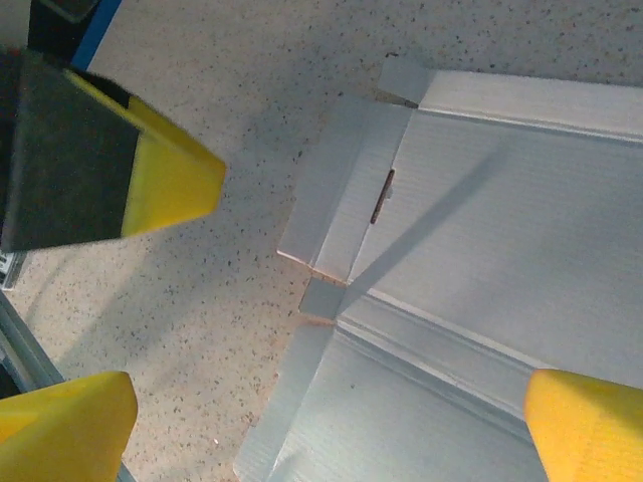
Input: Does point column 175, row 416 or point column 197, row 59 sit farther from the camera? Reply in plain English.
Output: Point column 197, row 59 is further.
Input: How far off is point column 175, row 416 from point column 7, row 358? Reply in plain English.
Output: 10.8 inches or so.
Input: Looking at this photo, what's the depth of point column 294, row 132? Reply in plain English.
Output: Point column 294, row 132 sits about 12.7 inches away.
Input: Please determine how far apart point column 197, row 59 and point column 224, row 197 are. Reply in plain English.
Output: I'd say 6.7 inches.
